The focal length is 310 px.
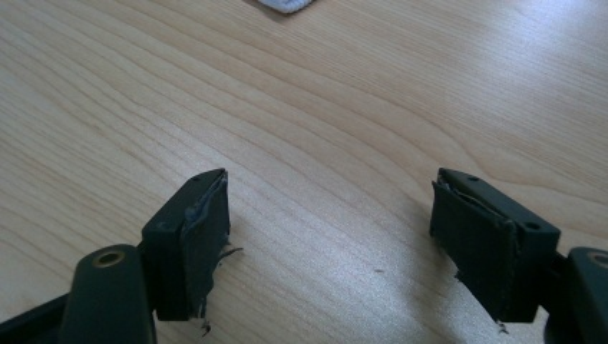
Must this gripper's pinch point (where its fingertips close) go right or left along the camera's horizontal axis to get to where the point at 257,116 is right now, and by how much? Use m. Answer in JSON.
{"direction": "left", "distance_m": 0.028}

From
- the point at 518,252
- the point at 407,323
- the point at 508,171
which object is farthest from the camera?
the point at 508,171

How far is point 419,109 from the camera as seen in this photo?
0.132m

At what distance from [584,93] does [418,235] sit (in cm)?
10.6

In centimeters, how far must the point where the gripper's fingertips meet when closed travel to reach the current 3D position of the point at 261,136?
3.6

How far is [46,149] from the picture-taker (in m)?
0.124

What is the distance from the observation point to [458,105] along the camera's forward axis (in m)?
0.134

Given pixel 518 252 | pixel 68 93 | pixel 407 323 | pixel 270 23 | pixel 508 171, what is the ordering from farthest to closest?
pixel 270 23
pixel 68 93
pixel 508 171
pixel 407 323
pixel 518 252

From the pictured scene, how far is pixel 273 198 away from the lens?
113 millimetres

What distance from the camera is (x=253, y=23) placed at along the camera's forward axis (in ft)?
0.530

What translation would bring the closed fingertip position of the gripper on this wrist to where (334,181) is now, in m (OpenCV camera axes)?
(0.003, -0.003, 0.004)

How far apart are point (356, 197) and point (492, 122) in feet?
0.224

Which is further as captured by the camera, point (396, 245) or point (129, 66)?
point (129, 66)

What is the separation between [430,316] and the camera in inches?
3.67

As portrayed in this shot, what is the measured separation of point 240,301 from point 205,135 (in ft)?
0.217

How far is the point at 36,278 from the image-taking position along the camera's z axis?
0.099 meters

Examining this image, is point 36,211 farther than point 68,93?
No

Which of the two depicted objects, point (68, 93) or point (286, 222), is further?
point (68, 93)

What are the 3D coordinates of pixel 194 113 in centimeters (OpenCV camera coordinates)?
(-4.6, -2.4, 13.2)

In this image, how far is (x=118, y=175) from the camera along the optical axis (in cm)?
11.8

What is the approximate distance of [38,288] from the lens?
9.8 cm

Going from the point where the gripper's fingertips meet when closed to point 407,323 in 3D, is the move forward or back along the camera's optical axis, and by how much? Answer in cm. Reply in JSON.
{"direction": "back", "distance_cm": 2.0}

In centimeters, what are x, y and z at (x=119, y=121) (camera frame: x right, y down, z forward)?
(-7.7, -2.1, 13.1)

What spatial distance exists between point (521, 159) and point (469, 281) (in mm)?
68

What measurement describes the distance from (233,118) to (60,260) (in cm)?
7.8

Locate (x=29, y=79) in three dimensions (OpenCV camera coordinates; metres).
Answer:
(-0.127, -0.043, 0.143)

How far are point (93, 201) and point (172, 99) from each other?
5.2 cm
